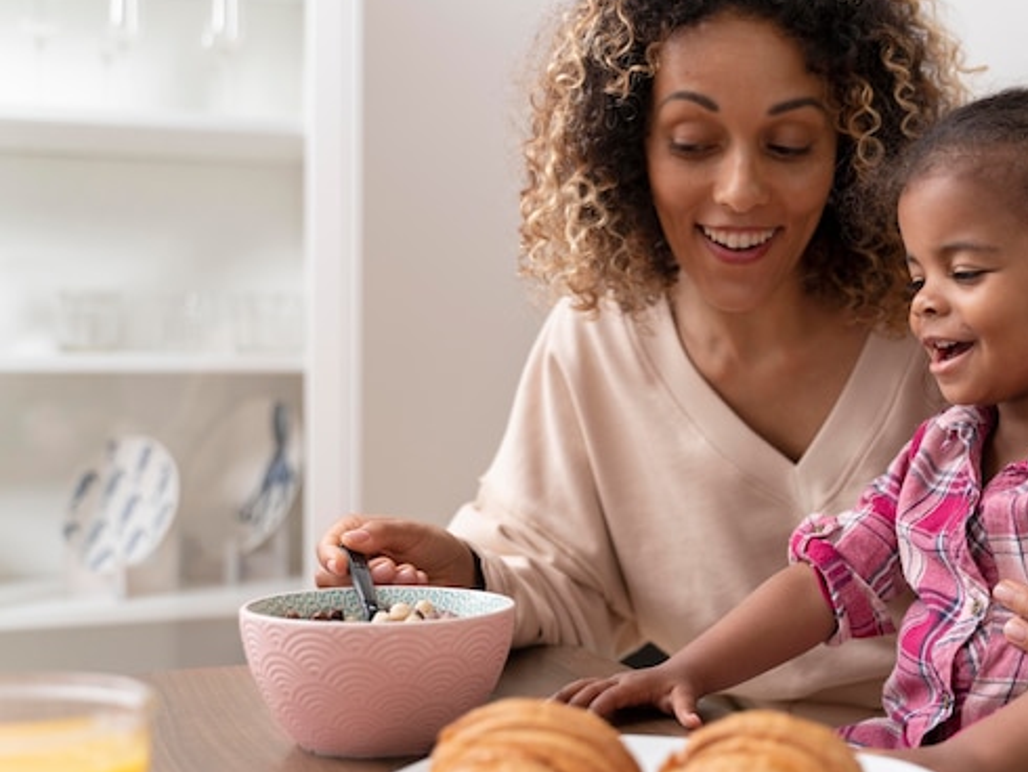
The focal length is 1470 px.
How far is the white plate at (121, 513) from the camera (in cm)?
309.5
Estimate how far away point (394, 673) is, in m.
0.938
